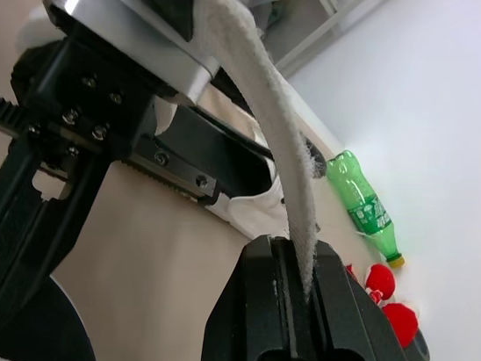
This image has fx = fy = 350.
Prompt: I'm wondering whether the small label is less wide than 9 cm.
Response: Yes

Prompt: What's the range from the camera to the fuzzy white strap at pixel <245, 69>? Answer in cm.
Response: 6.7 cm

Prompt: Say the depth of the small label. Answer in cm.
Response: 61.9 cm

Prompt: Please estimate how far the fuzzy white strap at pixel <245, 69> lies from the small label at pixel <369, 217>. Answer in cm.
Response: 59.1 cm

